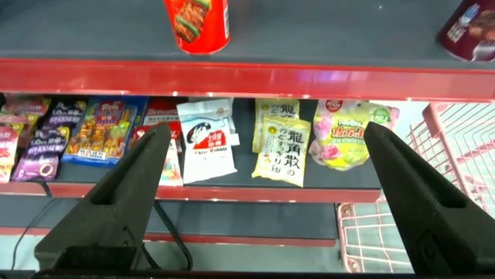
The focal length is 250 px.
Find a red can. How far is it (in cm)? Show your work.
Pixel: (197, 18)
Edges: (172, 27), (228, 27)
Size in the image = 228 − 172 = 56 px
True size ≈ 6.0 cm
Depth = focal length × true size ÷ size in the image = 250 × 6.0 ÷ 56 = 26.8 cm
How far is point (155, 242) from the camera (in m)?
1.08
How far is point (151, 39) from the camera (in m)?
0.31
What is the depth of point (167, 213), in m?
1.03
